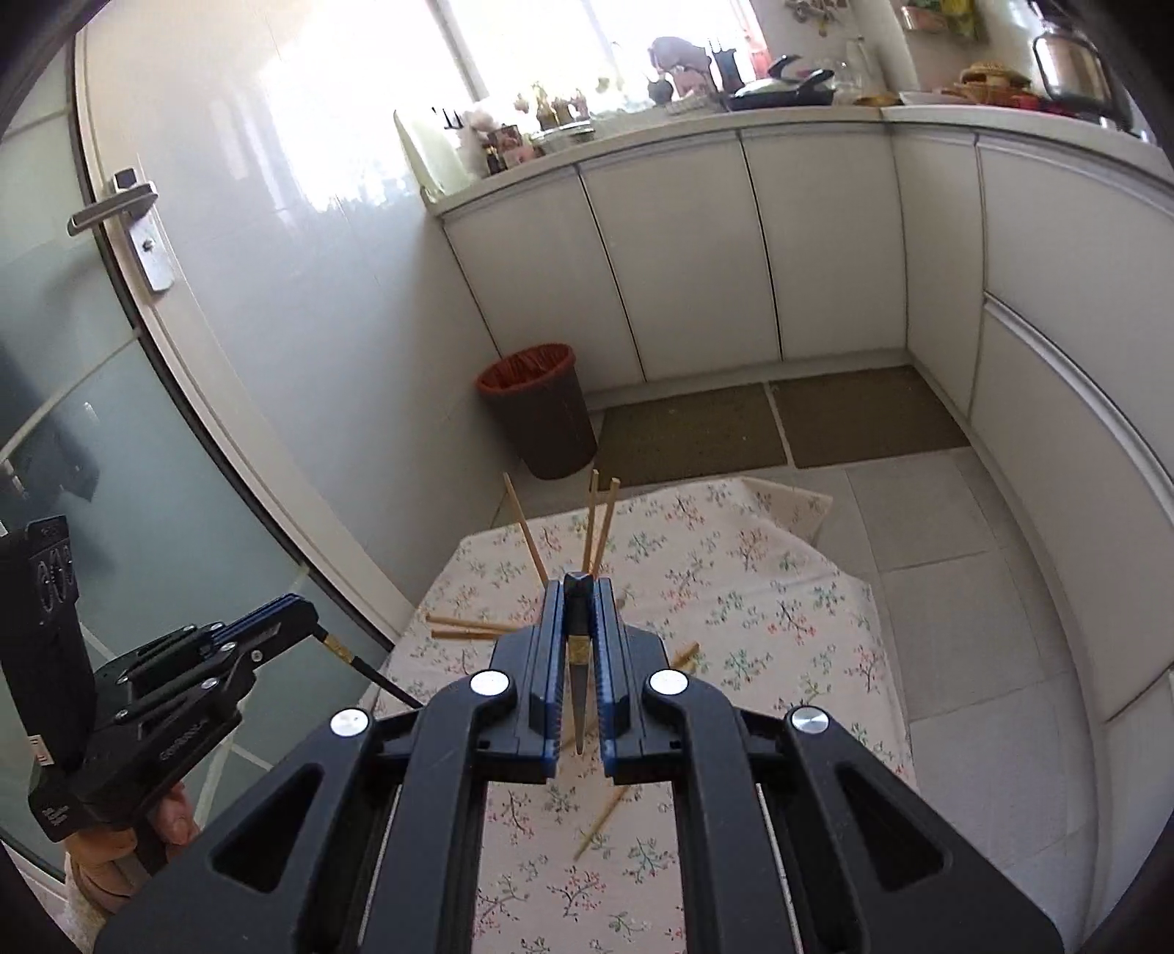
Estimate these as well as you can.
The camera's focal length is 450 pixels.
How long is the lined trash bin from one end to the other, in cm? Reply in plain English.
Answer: The estimated length of the lined trash bin is 37.2 cm.
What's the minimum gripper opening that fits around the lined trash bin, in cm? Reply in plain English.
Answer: The lined trash bin is approximately 22.1 cm in width.
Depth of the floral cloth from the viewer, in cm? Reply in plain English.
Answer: The floral cloth sits 53.9 cm from the camera.
